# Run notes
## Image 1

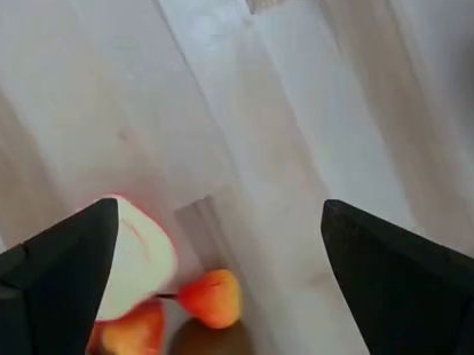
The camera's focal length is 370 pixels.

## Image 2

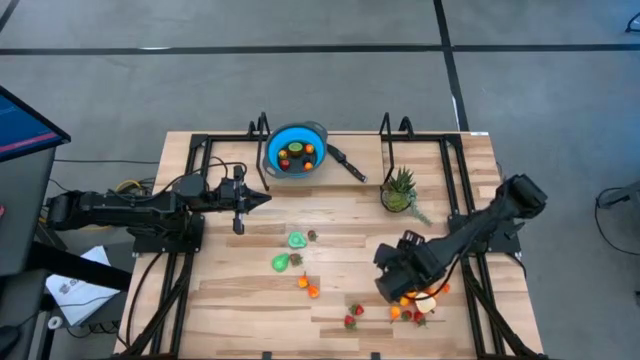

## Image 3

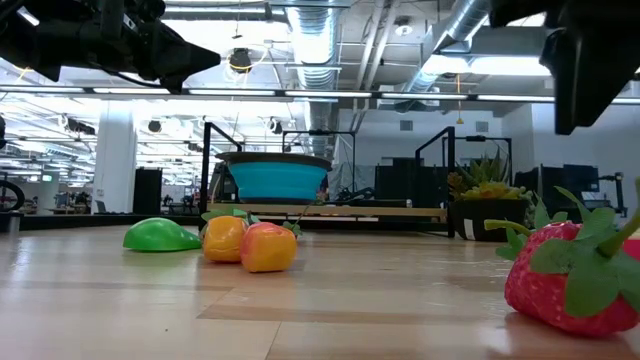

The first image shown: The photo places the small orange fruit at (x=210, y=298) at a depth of 8 inches.
